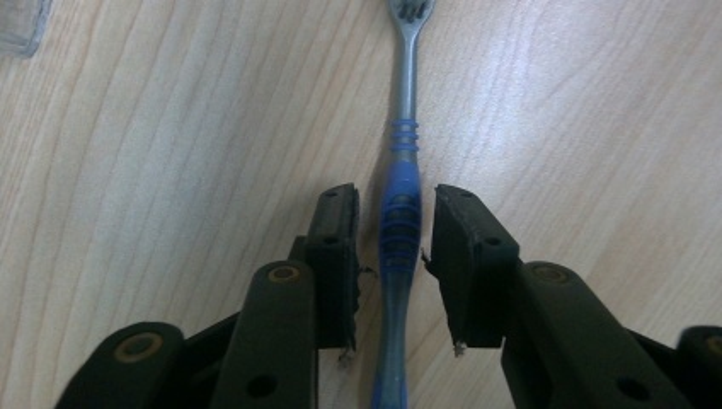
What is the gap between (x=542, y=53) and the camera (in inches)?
4.34

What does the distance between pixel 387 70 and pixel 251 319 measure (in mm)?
81

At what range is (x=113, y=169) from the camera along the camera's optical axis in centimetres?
11.4

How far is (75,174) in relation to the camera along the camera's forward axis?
11.4cm

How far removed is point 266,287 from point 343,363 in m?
0.072

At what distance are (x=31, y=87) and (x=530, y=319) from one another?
0.475ft

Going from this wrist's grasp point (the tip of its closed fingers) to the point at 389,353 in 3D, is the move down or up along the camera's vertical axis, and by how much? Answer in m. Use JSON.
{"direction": "down", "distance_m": 0.033}

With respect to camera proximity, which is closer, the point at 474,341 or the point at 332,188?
the point at 474,341

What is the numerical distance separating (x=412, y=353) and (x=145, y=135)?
11.2 cm

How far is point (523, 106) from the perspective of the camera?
113 millimetres

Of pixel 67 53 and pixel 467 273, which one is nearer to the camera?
pixel 467 273

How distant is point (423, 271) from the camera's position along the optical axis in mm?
118

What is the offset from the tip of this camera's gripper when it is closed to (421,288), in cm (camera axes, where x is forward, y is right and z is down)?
(1.0, 1.1, 2.1)

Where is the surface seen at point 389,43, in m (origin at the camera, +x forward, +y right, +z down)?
(0.109, 0.008, -0.048)

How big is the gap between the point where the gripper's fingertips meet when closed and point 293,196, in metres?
0.033

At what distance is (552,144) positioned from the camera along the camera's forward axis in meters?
0.115

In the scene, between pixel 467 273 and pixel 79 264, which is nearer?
pixel 467 273

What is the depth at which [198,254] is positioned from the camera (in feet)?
0.392

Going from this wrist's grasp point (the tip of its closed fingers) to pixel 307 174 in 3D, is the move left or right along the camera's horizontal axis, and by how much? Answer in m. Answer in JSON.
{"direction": "left", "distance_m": 0.026}

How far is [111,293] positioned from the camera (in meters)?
0.121

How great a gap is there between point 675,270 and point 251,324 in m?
0.140

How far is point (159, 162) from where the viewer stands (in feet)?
0.373

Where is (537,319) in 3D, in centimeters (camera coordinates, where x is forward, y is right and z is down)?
(6.1, 2.9, 1.9)

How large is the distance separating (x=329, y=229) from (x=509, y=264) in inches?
1.45

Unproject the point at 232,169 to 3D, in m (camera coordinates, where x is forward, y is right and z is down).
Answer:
(0.115, -0.040, -0.011)
